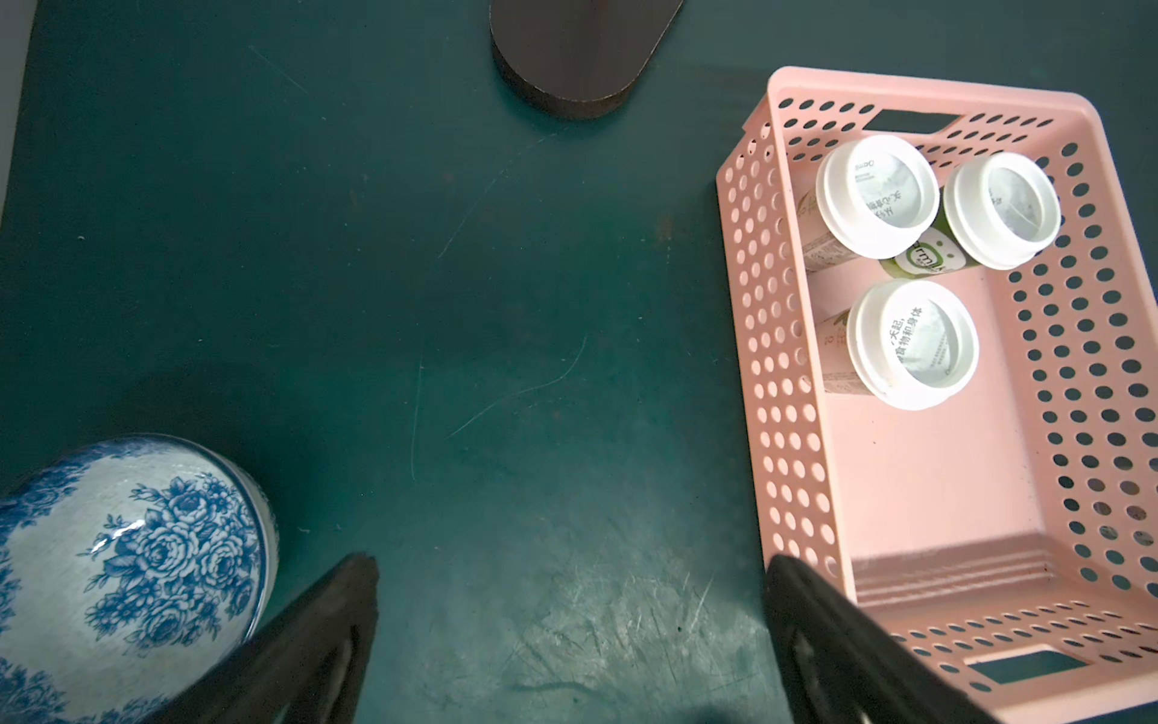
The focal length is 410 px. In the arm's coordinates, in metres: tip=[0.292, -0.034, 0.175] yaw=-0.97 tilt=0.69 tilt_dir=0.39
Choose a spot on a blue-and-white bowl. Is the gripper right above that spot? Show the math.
Blue-and-white bowl: pixel (139, 534)
Where the gripper would land: (527, 492)
Offset right in the picture ≈ -0.200 m
Offset up in the picture ≈ -0.014 m
Picture right, in the arm's axes = (cos(yaw), sin(yaw)) = (cos(-0.97), sin(-0.97)) = (0.565, -0.825)
Picture up, in the arm's axes = (-sin(yaw), cos(yaw)) = (0.825, 0.565)
Move = offset right × picture right + offset up × picture up = -0.200 × (0.565, -0.825) + (-0.014) × (0.825, 0.565) = (-0.125, 0.157) m
Target = tip + move = (0.292, -0.034) + (-0.125, 0.157) = (0.167, 0.123) m
Length of the move = √((-0.125)² + 0.157²) = 0.201 m
Lined up (within 0.02 m)? 0.201 ≥ 0.02, so no
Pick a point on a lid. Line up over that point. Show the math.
Lid: pixel (1003, 209)
Where the gripper would land: (527, 492)
Offset right in the picture ≈ 0.293 m
Offset up in the picture ≈ 0.162 m
Picture right, in the arm's axes = (cos(yaw), sin(yaw)) = (cos(-0.97), sin(-0.97)) = (0.565, -0.825)
Picture up, in the arm's axes = (-sin(yaw), cos(yaw)) = (0.825, 0.565)
Move = offset right × picture right + offset up × picture up = 0.293 × (0.565, -0.825) + 0.162 × (0.825, 0.565) = (0.299, -0.150) m
Target = tip + move = (0.292, -0.034) + (0.299, -0.150) = (0.591, -0.184) m
Length of the move = √(0.299² + (-0.150)²) = 0.335 m
Lined up before moving (within 0.02 m)? 0.335 ≥ 0.02, so no
